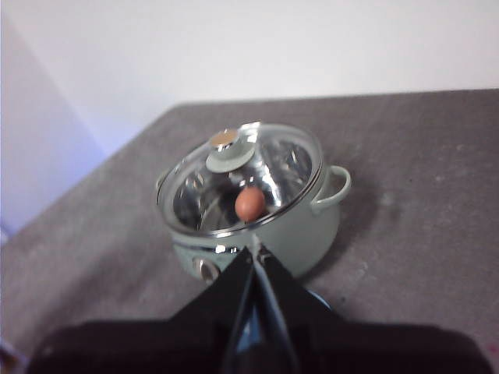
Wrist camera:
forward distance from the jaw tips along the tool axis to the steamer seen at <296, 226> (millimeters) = 258
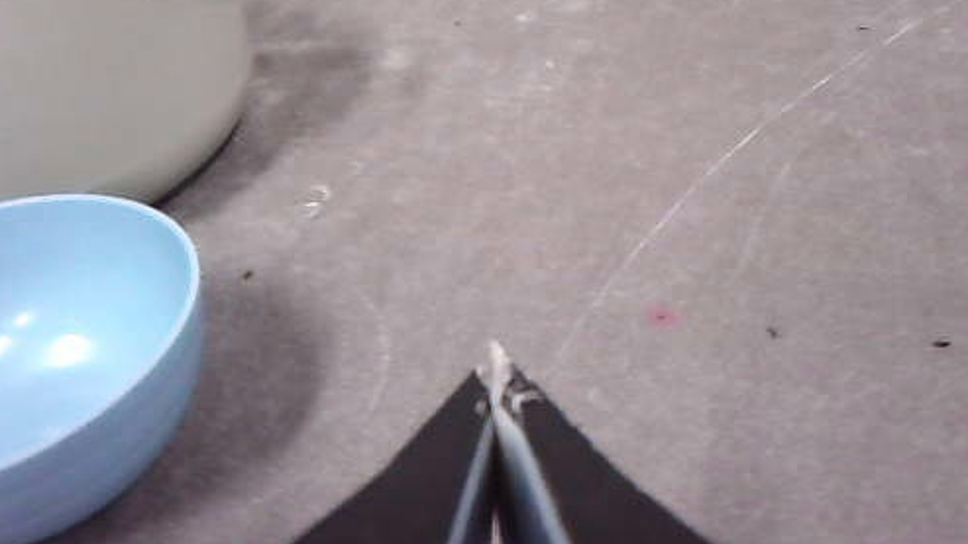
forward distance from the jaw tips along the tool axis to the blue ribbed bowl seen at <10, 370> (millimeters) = 138
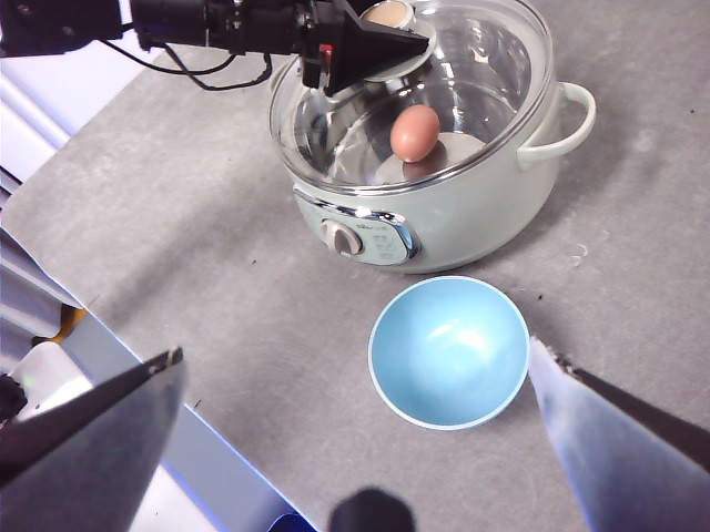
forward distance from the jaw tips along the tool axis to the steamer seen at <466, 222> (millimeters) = 262
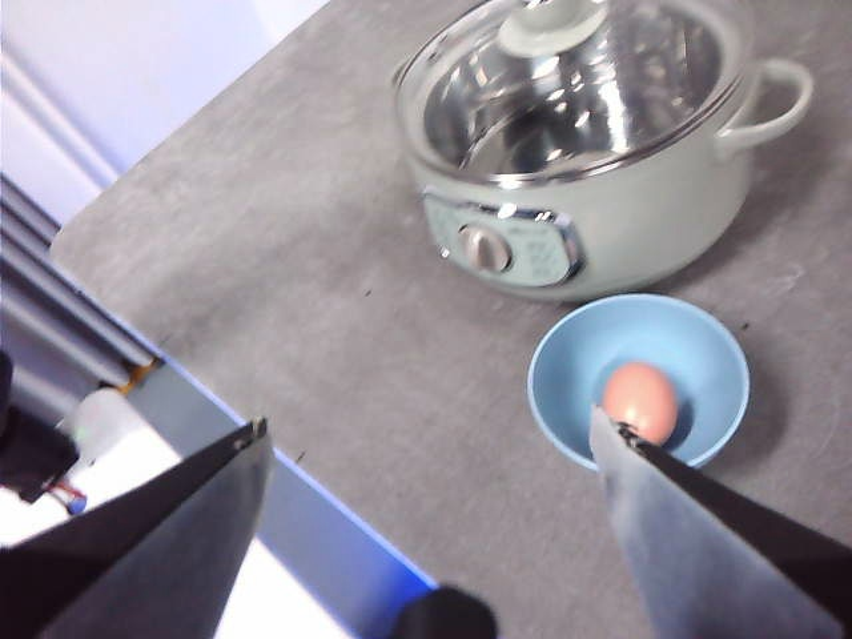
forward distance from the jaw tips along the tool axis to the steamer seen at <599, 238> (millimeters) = 254
